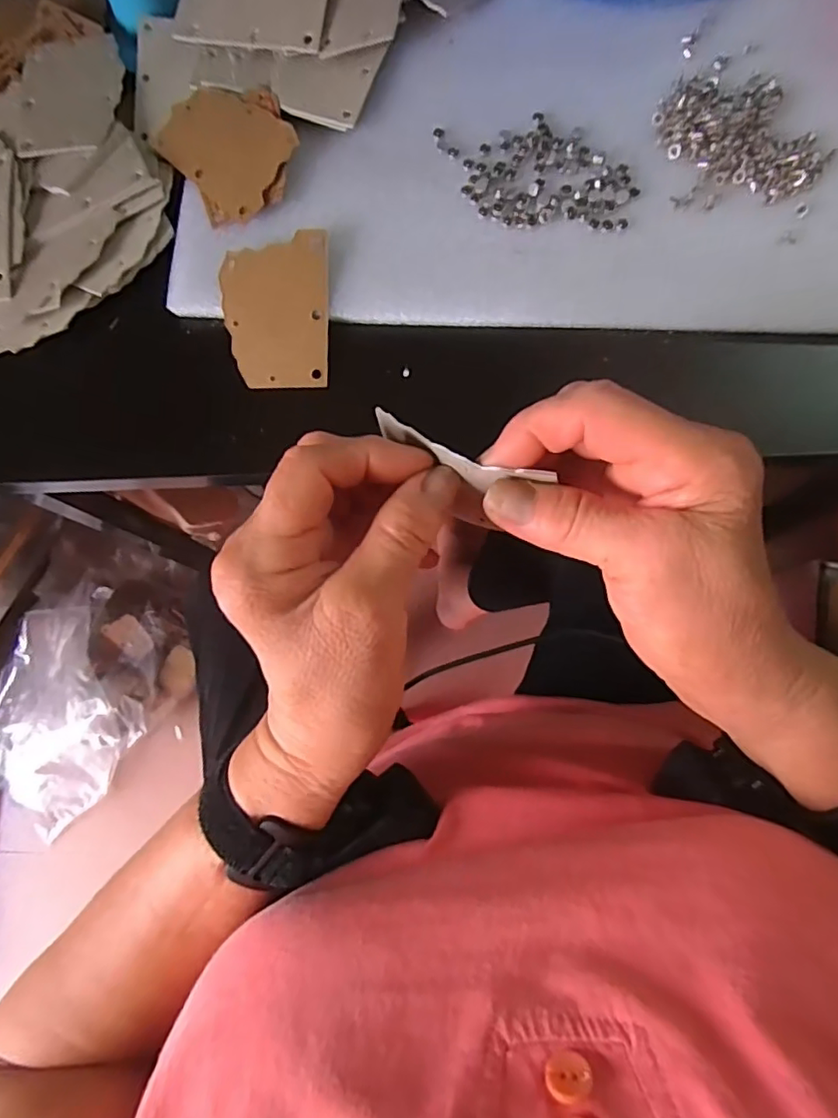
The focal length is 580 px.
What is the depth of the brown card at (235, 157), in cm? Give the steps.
Edge pixels: (192, 93), (275, 202)
True size ~ 7.3 cm
Size in the image = sqrt((275 - 192)**2 + (202 - 93)**2) = 137 px
Depth = focal length * true size / size in the image = 580 * 7.3 / 137 = 30.9 cm
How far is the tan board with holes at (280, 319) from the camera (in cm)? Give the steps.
Edge pixels: (298, 231), (298, 389)
True size ~ 8.1 cm
Size in the image = 389 - 231 = 158 px
Depth = focal length * true size / size in the image = 580 * 8.1 / 158 = 29.7 cm
